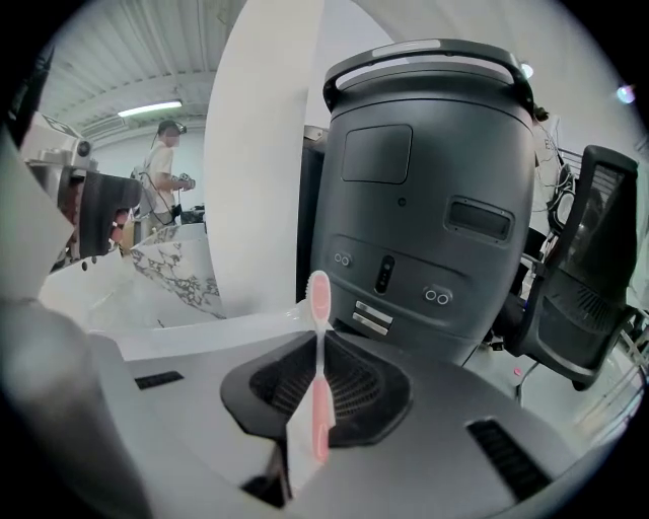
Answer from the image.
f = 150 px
which of the surface at [450, 254] and the pink toothbrush near [319, 305] does the camera see from farther away
Options: the surface at [450, 254] | the pink toothbrush near [319, 305]
Answer:
the surface at [450, 254]
Okay, the surface at [259, 149] versus the surface at [249, 264]: which one's closer to the camera?
Options: the surface at [259, 149] | the surface at [249, 264]
Answer:
the surface at [259, 149]
Estimate depth: the surface at [392, 203].
Options: 0.42 m | 0.28 m | 0.94 m | 0.62 m
Answer:
0.28 m
Find the depth of the surface at [366, 178].
Options: 0.65 m | 0.30 m
Answer:
0.30 m
Find the depth of the surface at [398, 265].
Options: 1.22 m | 0.30 m | 0.60 m | 2.46 m
Answer:
0.30 m
